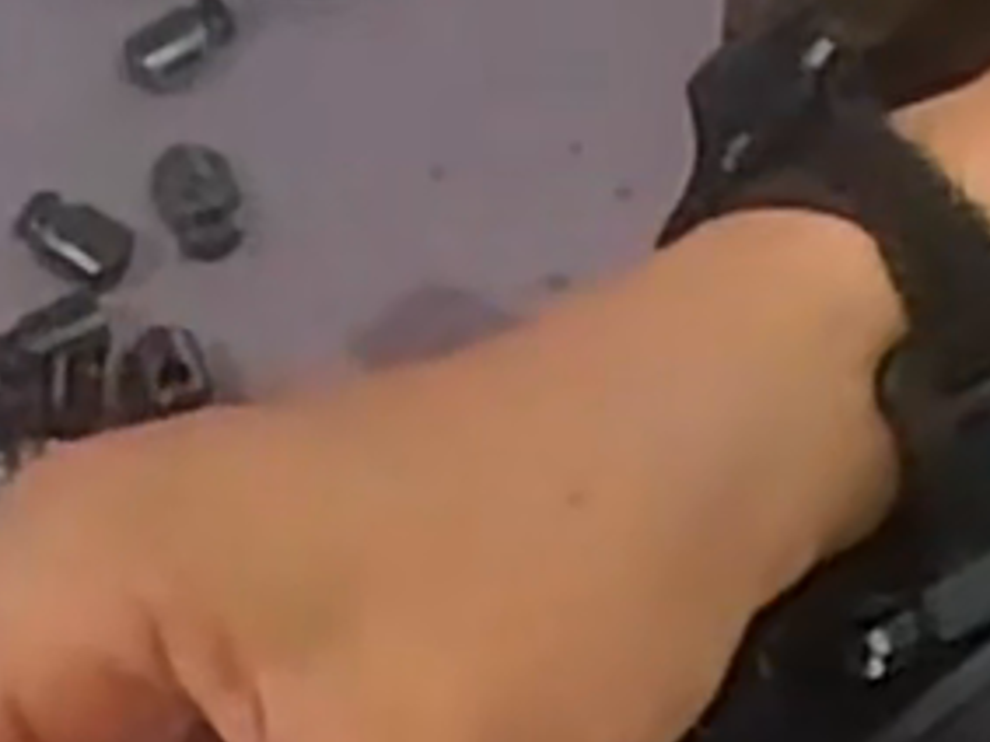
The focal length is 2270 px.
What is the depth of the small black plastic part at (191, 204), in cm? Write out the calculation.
Endpoints: (195, 143), (195, 263)
True size ≈ 2.1 cm
Apparent size = 263 − 143 = 120 px
Distance from the camera = focal length × true size / apparent size = 2270 × 2.1 / 120 = 39.7 cm
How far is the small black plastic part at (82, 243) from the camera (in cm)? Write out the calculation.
Endpoints: (16, 214), (129, 271)
True size ≈ 2.2 cm
Apparent size = √((129 − 16)² + (271 − 214)²) = 127 px
Distance from the camera = focal length × true size / apparent size = 2270 × 2.2 / 127 = 39.3 cm
